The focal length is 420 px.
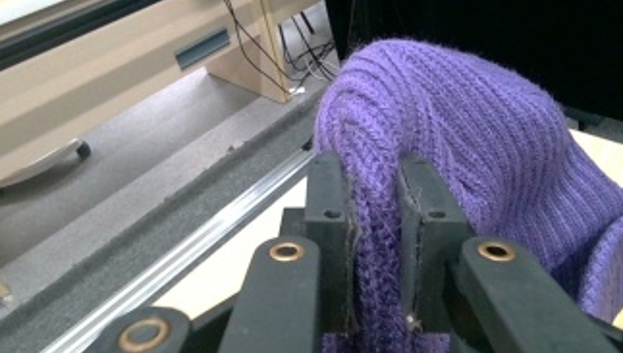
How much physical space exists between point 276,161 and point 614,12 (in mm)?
1069

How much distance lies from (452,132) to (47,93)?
1260 mm

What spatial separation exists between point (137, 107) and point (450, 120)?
1975mm

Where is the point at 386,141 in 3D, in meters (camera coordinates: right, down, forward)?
(0.018, -0.008, 0.101)

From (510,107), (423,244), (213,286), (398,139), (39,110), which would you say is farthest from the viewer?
(39,110)

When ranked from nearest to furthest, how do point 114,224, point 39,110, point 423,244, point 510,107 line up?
point 423,244 < point 510,107 < point 39,110 < point 114,224

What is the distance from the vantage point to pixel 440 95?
12.5 cm

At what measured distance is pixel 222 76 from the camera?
6.375 feet

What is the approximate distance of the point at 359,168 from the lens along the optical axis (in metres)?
0.098

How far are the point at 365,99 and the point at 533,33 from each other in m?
1.358

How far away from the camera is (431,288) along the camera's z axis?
81 millimetres

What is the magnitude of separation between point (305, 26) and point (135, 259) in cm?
145.9

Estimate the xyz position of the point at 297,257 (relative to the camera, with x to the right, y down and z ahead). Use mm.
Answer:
(-2, 13, 70)

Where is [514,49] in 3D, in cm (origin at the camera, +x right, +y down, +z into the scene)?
(65.1, -40.9, 130.7)

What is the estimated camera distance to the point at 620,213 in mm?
191

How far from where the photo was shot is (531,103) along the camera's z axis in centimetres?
13.3

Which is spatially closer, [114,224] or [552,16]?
[552,16]

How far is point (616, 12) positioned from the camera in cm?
104.2

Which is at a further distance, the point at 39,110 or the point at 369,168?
the point at 39,110

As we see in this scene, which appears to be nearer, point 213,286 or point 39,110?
point 213,286

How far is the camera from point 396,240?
0.091 metres

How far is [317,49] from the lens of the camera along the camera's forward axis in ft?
6.580
